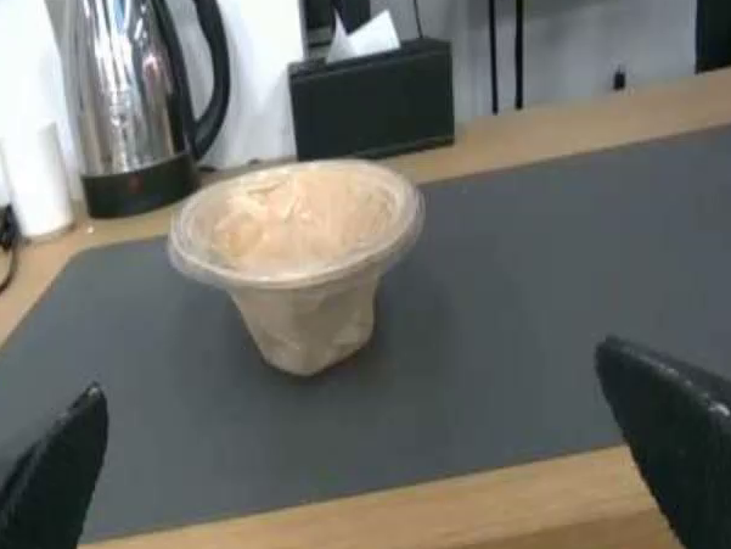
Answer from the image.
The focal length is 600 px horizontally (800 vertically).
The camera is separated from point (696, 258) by 41.0 cm.
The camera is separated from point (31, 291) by 53.5 cm.
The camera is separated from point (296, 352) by 32.1 cm.
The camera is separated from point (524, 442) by 27.6 cm.
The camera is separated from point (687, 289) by 37.6 cm.
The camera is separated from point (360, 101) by 74.0 cm.
